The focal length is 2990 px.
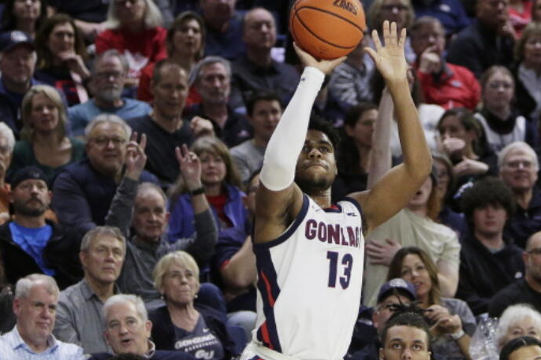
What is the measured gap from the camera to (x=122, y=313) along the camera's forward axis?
52.4 feet

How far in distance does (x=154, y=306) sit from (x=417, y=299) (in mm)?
1559

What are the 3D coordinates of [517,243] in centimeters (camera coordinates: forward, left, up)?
(2098, -173, -44)

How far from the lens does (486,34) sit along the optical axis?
2556 centimetres

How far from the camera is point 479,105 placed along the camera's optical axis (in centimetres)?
2388

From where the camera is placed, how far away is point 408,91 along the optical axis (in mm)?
12070

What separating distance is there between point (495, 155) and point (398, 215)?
2812 mm

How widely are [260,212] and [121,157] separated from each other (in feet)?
26.8

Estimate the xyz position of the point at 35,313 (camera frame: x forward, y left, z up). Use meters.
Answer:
(16.09, 1.26, -0.72)

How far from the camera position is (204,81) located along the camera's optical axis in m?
22.1

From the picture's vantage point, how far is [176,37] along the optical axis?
74.9ft

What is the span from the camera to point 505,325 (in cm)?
1681

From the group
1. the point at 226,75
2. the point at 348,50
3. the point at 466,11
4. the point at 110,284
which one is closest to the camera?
the point at 348,50

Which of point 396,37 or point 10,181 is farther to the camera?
point 10,181

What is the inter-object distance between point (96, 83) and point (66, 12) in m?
3.51

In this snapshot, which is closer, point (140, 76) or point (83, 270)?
point (83, 270)

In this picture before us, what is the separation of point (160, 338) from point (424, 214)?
11.2 ft

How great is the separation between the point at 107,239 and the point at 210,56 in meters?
6.17

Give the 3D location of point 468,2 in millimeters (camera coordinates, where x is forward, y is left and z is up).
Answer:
(27970, -1845, 1658)

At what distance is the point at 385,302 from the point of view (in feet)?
55.3

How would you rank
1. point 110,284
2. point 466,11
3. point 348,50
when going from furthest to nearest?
point 466,11 > point 110,284 > point 348,50

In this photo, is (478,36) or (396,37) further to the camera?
(478,36)

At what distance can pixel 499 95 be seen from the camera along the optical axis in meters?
23.0
